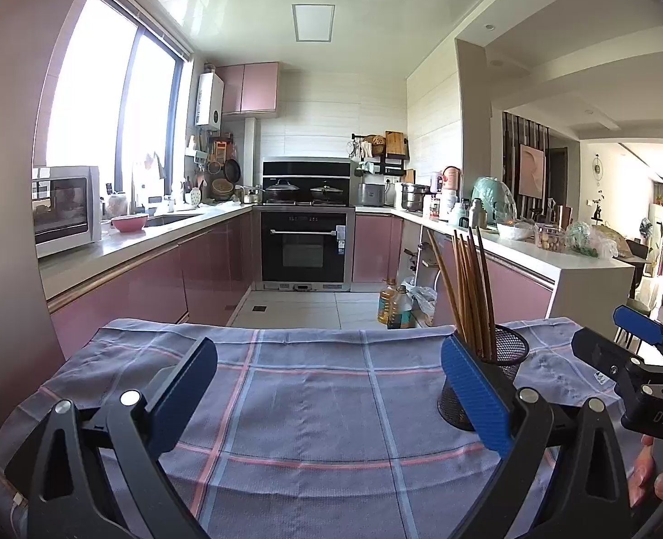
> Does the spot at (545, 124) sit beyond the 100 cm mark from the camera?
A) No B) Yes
B
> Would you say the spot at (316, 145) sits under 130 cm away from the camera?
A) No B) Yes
A
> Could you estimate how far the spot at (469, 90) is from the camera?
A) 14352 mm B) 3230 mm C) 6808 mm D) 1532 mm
D
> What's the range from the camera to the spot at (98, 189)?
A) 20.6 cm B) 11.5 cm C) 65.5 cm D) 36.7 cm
C
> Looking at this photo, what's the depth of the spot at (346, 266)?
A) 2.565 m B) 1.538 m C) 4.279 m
A
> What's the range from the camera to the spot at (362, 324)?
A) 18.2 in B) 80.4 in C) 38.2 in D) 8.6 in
B
